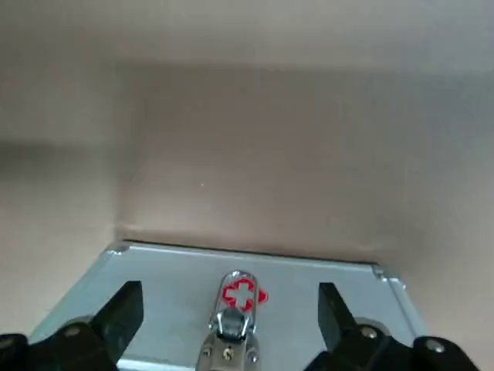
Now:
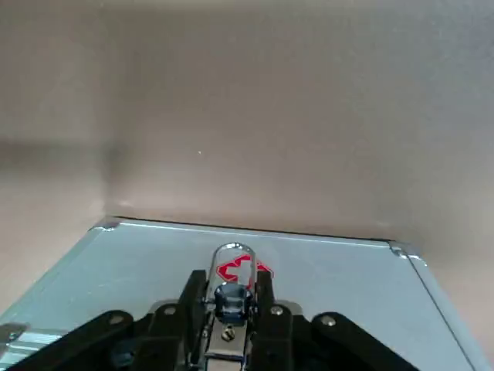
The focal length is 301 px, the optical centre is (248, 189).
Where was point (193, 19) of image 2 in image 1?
[199, 73]
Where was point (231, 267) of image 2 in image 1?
[230, 290]
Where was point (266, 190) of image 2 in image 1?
[262, 218]
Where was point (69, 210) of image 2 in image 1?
[82, 233]
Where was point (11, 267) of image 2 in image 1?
[26, 283]
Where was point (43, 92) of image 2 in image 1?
[63, 131]
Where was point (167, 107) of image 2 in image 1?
[174, 145]
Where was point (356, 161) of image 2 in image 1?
[343, 195]
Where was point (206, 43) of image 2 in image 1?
[210, 93]
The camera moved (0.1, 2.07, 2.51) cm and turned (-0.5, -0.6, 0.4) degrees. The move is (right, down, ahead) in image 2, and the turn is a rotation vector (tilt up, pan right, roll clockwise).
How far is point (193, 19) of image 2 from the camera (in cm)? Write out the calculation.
Same point in image 1: (199, 73)
Lens distortion: small
Without the rotation = (199, 73) rotated by (0.5, 0.6, -0.4) degrees = (201, 71)
Parallax in y = 71 - 19 = 52 px
Pixels from centre = 71 - 189 = -118 px
Depth = (focal length * move down - pixels from centre * move ahead) / parallax = (301 * 2.07 - (-118) * 2.51) / 52 = (623.07 - (-296.18)) / 52 = 919.25 / 52 = 17.7 cm
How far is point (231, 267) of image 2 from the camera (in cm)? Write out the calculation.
Same point in image 1: (230, 290)
Lens distortion: small
Without the rotation = (230, 290) rotated by (0.5, 0.6, -0.4) degrees = (234, 287)
Parallax in y = 287 - 267 = 20 px
Pixels from centre = 287 - 189 = 98 px
Depth = (focal length * move down - pixels from centre * move ahead) / parallax = (301 * 2.07 - 98 * 2.51) / 20 = (623.07 - 245.98) / 20 = 377.09 / 20 = 18.9 cm
